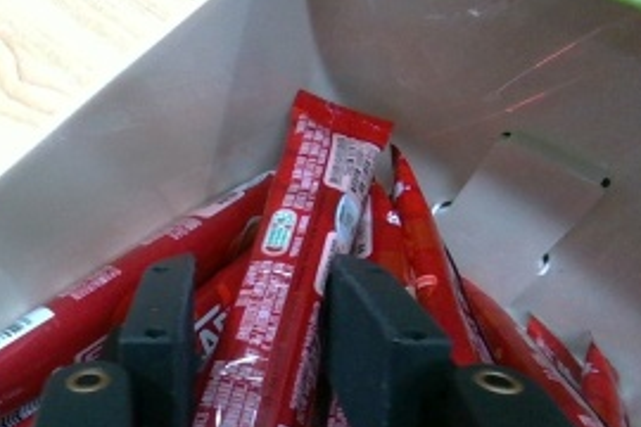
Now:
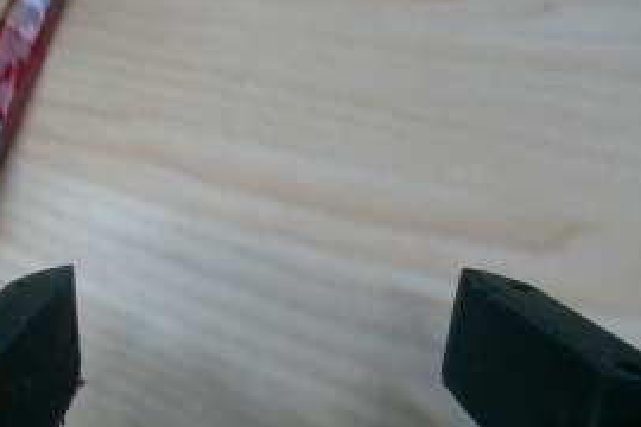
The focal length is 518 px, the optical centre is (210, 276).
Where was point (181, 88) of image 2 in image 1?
out of view
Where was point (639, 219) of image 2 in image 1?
out of view
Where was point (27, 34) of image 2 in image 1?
out of view
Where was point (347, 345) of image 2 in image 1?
out of view
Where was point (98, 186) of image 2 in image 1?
out of view
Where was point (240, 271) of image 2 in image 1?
out of view
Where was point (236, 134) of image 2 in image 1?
out of view
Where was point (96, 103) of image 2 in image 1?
out of view
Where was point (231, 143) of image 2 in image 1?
out of view
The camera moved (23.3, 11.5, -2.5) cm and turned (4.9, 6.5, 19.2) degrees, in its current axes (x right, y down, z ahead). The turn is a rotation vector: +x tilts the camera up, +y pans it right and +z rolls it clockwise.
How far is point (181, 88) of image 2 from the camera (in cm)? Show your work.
Same point in image 1: out of view, so can't triangulate
Estimated depth ~ 17.4 cm
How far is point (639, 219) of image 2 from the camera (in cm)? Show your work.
Same point in image 1: out of view, so can't triangulate
Estimated depth ~ 13.1 cm
